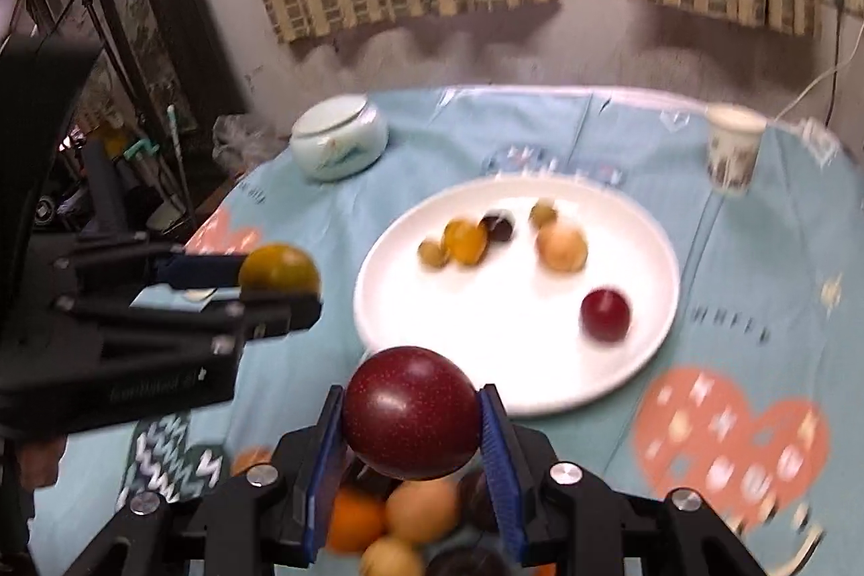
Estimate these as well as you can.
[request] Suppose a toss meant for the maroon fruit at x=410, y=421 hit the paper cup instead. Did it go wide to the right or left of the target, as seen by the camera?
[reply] right
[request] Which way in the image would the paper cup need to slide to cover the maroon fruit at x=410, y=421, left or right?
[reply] left
